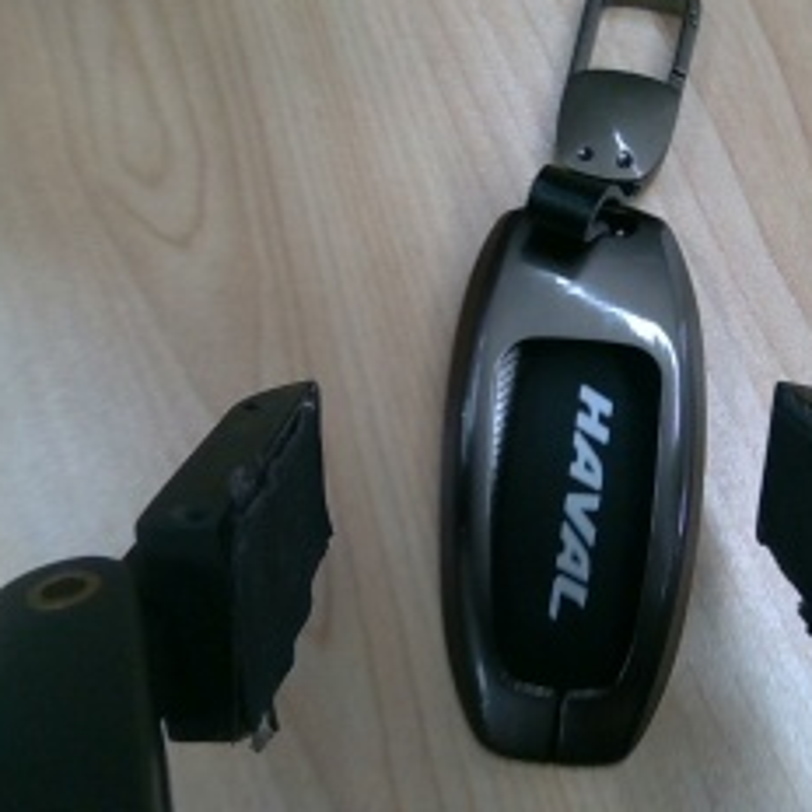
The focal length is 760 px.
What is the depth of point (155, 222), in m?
0.143
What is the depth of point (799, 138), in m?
0.140
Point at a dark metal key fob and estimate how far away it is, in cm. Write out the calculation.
Position in the image: (575, 432)
Opposite edges: (455, 363), (700, 373)
Size in pixels = sqrt((700 - 455)**2 + (373 - 363)**2) = 245 px
Real size ~ 3.8 cm
Distance from the camera = focal length * real size / size in pixels = 760 * 3.8 / 245 = 11.8 cm
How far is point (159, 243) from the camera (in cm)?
14.2
